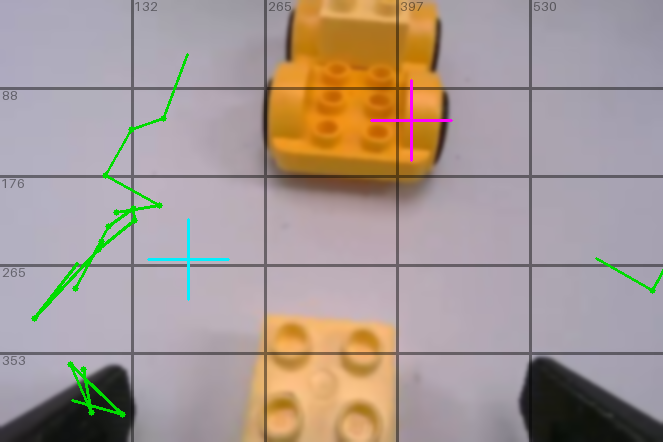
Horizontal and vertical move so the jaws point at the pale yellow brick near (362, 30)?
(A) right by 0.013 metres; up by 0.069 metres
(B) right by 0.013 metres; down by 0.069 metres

(A) right by 0.013 metres; up by 0.069 metres

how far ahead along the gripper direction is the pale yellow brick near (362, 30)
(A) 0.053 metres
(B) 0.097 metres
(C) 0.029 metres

(B) 0.097 metres

